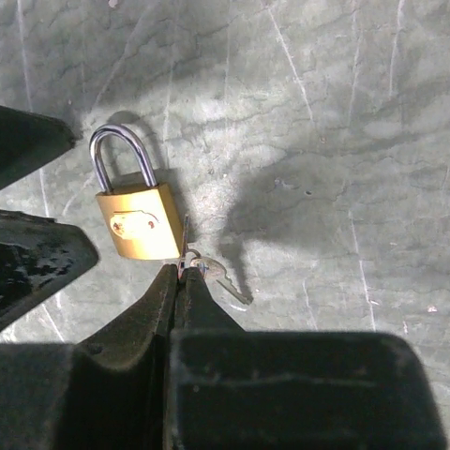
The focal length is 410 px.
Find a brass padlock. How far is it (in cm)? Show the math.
Location: (138, 205)
Edge pixels: (110, 124), (155, 259)
Apparent span = √((155 - 110)² + (259 - 124)²) = 142 px
Physical span ≈ 5.9 cm
Depth = focal length · physical span / apparent span = 410 · 5.9 / 142 = 17.0 cm
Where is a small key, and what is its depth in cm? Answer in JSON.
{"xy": [213, 269], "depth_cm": 17.4}
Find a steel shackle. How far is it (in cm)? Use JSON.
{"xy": [108, 130], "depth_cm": 16.5}
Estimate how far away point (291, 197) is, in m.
0.14
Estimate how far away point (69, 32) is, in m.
0.16
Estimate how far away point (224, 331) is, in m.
0.04
